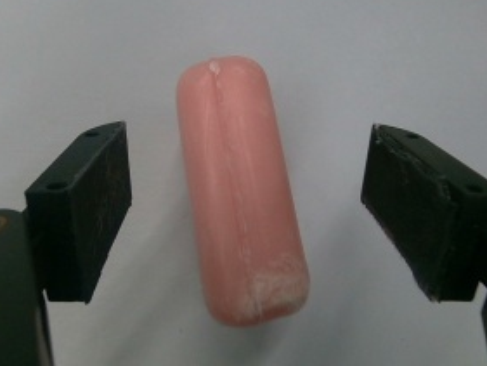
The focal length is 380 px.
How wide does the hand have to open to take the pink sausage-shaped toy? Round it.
1 inch
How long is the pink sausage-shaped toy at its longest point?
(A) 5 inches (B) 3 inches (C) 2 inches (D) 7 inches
B
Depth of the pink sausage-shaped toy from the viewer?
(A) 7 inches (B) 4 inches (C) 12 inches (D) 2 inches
B
